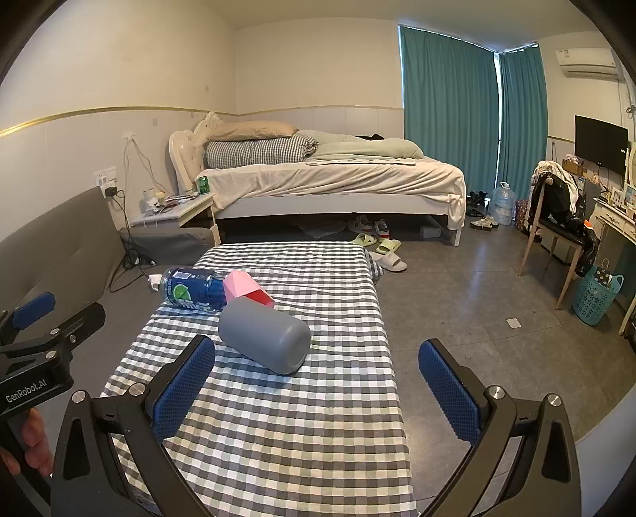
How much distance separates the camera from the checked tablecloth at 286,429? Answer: 21.3 cm.
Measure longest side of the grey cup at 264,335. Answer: 11.5 cm.
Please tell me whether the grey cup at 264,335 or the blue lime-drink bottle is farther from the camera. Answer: The blue lime-drink bottle.
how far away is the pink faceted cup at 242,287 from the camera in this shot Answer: 34.3 cm.
